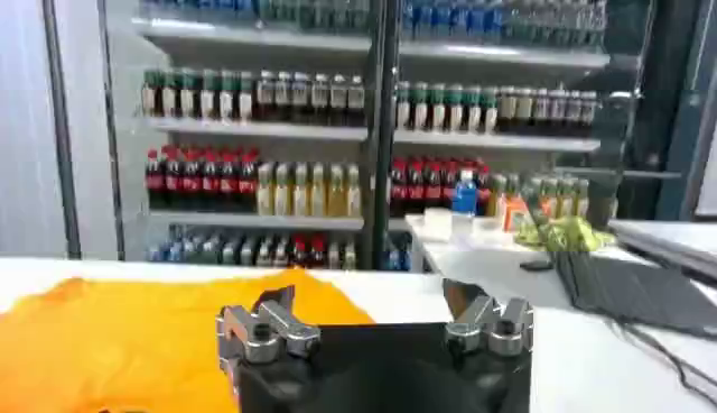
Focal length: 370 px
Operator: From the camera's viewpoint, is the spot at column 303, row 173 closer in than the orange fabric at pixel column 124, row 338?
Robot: no
